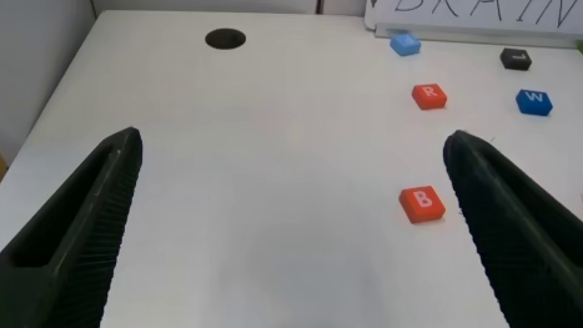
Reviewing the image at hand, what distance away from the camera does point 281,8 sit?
638 millimetres

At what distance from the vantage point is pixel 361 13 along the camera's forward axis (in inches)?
25.50

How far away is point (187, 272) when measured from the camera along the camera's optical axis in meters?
0.324

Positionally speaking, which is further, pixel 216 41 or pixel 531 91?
pixel 216 41

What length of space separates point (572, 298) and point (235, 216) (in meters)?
0.309

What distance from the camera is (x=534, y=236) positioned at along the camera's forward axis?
0.286ft

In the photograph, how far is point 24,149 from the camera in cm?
40.2

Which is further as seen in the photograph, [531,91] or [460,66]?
[460,66]

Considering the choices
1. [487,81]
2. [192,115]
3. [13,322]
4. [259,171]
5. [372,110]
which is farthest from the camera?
[487,81]

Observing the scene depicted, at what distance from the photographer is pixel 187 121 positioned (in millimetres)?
451

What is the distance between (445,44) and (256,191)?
0.393 meters

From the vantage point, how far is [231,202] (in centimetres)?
37.7

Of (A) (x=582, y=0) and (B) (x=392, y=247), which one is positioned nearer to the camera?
(B) (x=392, y=247)

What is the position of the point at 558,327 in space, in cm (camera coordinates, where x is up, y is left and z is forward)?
(-3.1, -5.0, 8.0)

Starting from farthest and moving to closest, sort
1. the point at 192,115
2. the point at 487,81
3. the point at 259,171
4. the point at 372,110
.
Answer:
the point at 487,81, the point at 372,110, the point at 192,115, the point at 259,171

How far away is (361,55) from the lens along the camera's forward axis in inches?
22.47

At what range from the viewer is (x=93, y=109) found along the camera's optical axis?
0.452 m

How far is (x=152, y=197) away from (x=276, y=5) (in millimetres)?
401

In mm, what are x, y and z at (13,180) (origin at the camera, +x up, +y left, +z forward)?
(-16, 274, 373)

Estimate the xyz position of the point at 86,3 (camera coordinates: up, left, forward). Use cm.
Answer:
(25.9, 32.9, 61.4)

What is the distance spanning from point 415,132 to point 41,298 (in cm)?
44.5

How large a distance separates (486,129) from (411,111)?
85mm

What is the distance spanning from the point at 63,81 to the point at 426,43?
50.6cm
